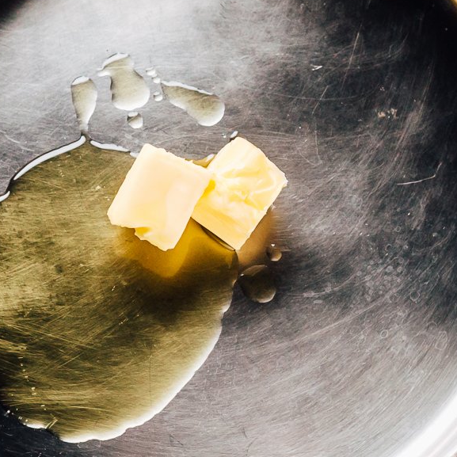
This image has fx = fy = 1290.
how long is the butter cube located at (238,192)
(in millimetres) Estimated 34 millimetres.
What's the grasp width for the butter cube located at (238,192)? (in millimetres) About 23 millimetres across.
If I'm looking through this camera, how far away is the butter cube located at (238,192)? (in millimetres) The butter cube located at (238,192) sits about 455 millimetres away.
